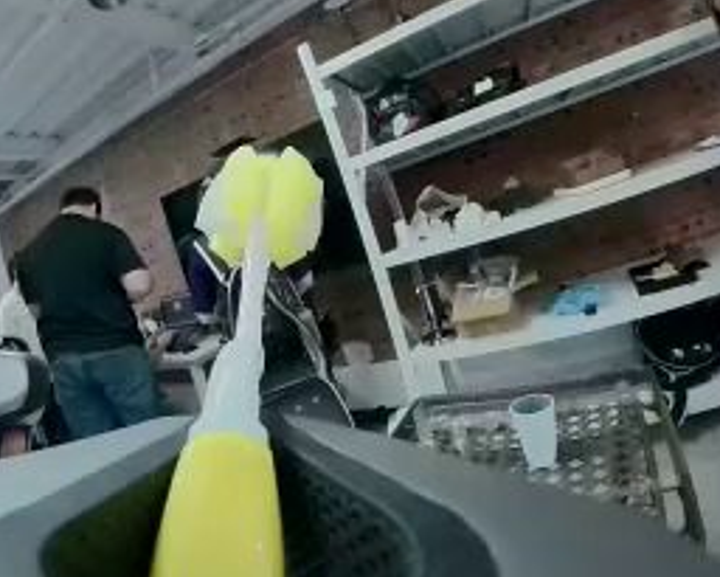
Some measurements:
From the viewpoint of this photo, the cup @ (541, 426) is 781 mm away.
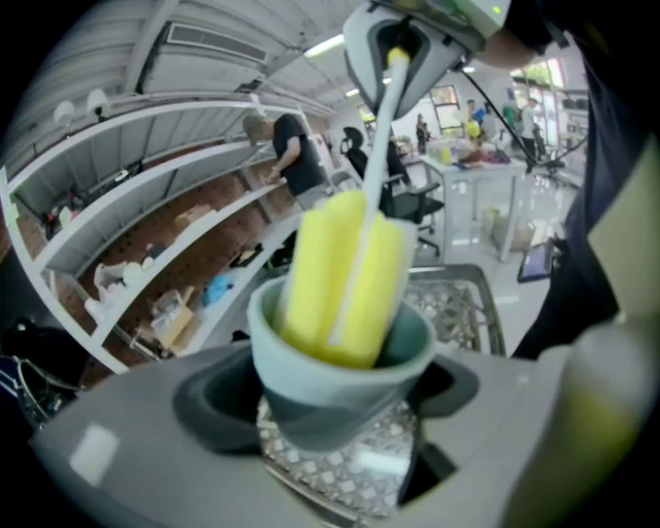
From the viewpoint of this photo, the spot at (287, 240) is 1699 mm away.
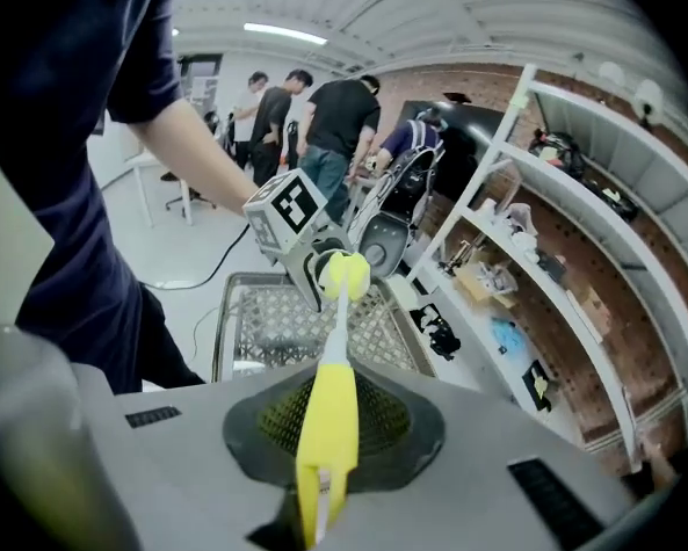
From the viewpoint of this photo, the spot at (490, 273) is 908 mm away.
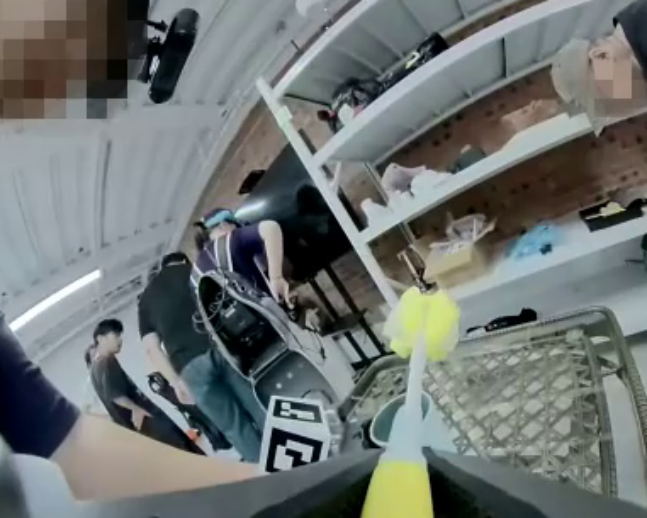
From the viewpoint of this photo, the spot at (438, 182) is 895 mm away.
